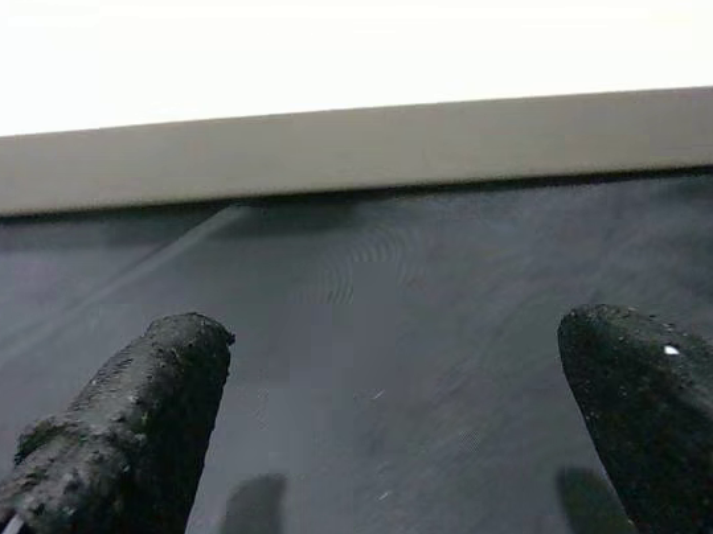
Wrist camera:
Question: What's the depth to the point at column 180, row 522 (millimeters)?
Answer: 75 mm

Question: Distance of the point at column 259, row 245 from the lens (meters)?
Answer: 0.173 m

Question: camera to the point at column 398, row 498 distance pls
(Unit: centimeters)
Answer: 11.0 cm

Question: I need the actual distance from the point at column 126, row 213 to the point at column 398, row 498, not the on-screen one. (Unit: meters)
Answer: 0.136 m

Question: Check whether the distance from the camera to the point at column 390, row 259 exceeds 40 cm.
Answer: no

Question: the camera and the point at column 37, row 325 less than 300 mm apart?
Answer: yes

